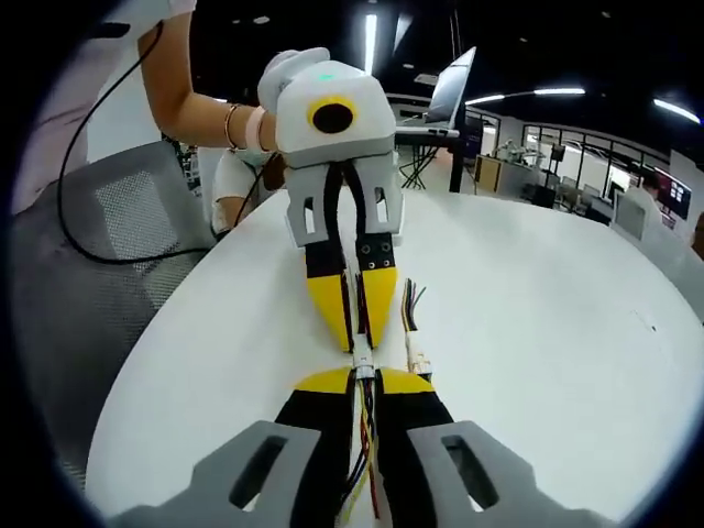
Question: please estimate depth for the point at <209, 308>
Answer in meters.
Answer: roughly 0.16 m

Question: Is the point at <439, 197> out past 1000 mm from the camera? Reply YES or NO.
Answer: NO

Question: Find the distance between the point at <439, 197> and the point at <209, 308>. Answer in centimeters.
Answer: roughly 47 cm

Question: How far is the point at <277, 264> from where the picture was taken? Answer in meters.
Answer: roughly 0.23 m

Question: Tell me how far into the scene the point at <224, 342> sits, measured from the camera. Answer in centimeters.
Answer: roughly 14 cm

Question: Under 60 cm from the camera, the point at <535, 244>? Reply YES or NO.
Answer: YES

